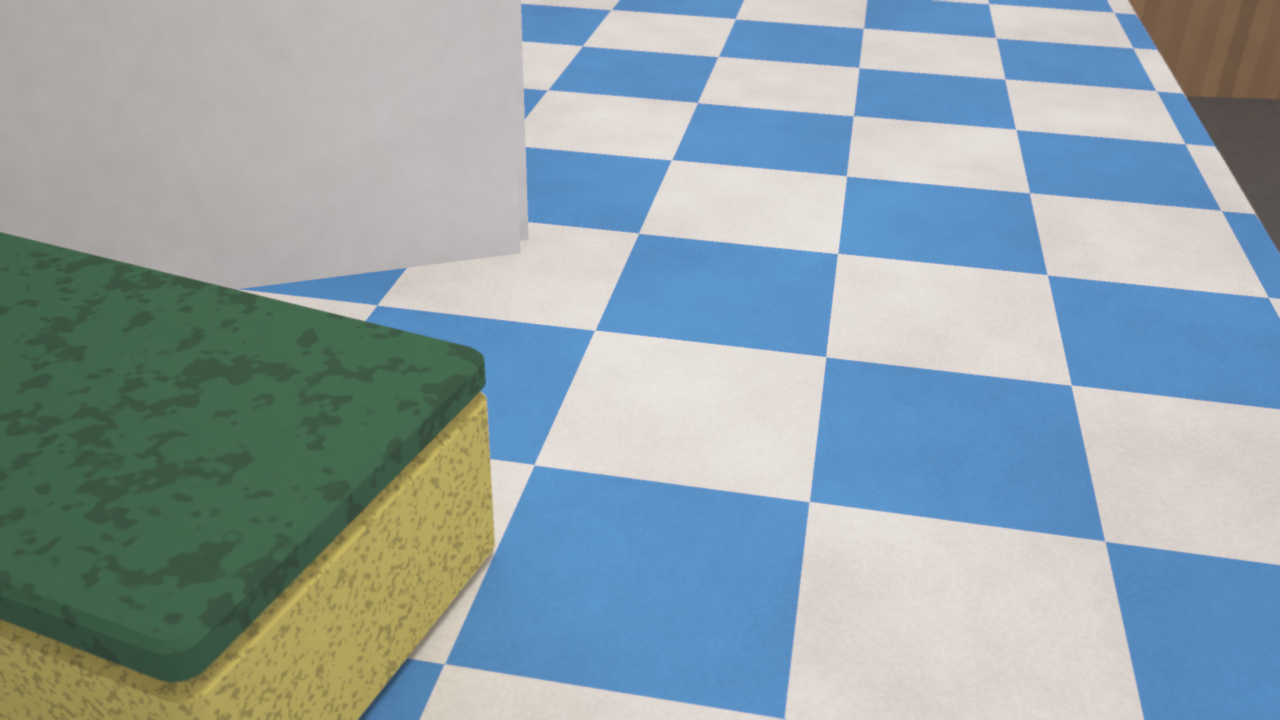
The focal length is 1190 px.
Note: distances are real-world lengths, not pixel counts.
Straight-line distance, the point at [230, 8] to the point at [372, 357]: 103 millimetres.
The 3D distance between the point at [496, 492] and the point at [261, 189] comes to 95 millimetres.
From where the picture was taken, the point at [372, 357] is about 167 millimetres away.
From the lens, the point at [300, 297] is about 258 millimetres away.
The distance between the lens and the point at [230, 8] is 231 millimetres.
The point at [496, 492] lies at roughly 202 millimetres from the camera.
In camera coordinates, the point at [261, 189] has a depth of 251 millimetres.
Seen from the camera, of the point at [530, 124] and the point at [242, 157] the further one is the point at [530, 124].
